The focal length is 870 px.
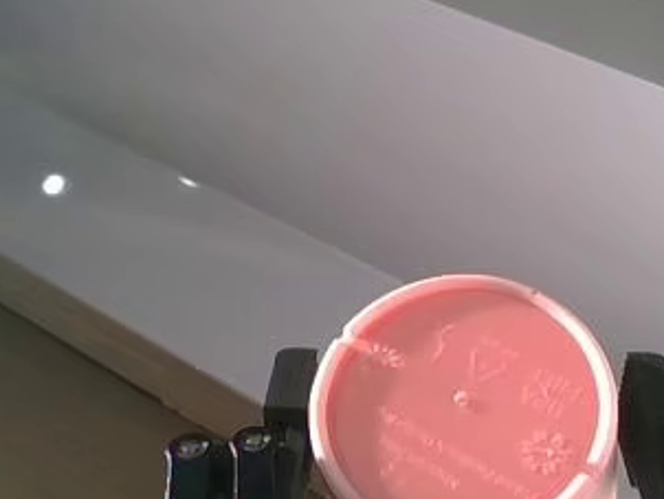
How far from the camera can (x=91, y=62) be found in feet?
3.948

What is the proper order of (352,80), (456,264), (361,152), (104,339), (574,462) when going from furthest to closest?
1. (104,339)
2. (456,264)
3. (361,152)
4. (352,80)
5. (574,462)

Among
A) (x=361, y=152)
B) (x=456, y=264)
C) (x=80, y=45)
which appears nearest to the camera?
(x=361, y=152)

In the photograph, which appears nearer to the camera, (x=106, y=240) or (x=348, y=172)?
(x=348, y=172)

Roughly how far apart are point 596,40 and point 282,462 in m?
0.586

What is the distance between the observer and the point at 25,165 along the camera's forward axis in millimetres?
1421

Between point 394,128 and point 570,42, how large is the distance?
10.18 inches

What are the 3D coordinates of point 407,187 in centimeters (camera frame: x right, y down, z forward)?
(8.6, -6.8, 96.8)

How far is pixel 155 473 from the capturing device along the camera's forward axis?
1124 millimetres

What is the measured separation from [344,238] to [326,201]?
84mm

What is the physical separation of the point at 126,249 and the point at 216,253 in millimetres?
137

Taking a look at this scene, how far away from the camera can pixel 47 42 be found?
4.046 feet

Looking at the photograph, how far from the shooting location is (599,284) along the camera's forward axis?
888mm

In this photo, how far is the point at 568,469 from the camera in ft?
0.444

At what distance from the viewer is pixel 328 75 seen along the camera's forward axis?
2.895 feet

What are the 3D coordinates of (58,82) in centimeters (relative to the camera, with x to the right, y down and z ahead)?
(-40.2, -24.6, 132.7)

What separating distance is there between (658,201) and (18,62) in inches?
39.45

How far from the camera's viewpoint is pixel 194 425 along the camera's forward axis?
120.6cm

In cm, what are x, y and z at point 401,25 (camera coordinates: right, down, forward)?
(6.1, -19.3, 75.2)

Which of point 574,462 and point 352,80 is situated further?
point 352,80

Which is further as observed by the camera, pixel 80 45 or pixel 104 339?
pixel 104 339

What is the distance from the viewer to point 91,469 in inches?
44.98

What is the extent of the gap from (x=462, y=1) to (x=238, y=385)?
643 mm
